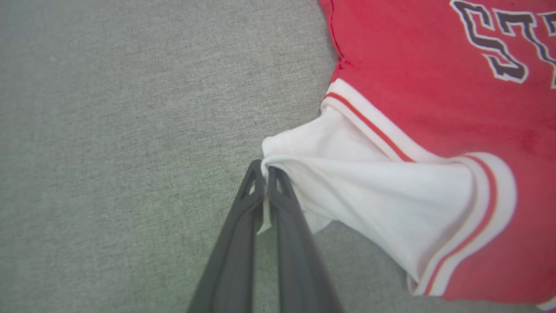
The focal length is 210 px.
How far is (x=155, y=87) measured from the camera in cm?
14.0

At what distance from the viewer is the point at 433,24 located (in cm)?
13.8

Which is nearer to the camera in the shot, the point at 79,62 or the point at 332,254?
the point at 332,254

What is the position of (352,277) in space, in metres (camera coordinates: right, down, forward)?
(0.038, 0.065, 0.105)

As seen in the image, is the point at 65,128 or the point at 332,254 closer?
the point at 332,254

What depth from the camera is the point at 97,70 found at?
5.91 inches

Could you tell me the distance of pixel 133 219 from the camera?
0.12 m

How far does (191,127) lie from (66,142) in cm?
8.6

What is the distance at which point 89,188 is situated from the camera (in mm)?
122

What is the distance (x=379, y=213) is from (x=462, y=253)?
0.138 feet

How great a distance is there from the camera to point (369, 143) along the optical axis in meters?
0.12

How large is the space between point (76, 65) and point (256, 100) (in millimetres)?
145

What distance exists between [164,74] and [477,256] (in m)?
0.21

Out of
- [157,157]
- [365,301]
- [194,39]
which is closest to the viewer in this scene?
[365,301]

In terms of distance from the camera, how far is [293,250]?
6.2 cm

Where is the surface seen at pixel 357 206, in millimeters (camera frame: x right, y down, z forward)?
(40, 29, 105)

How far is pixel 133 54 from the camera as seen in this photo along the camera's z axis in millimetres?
151

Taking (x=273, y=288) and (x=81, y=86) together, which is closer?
(x=273, y=288)

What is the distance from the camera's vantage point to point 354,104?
0.394 feet

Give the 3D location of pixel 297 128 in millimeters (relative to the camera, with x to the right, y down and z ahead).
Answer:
(11, -11, 117)

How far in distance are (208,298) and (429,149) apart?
0.401 feet

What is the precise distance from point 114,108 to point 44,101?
0.212 ft

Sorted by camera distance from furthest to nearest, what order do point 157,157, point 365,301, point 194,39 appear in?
point 194,39 > point 157,157 > point 365,301
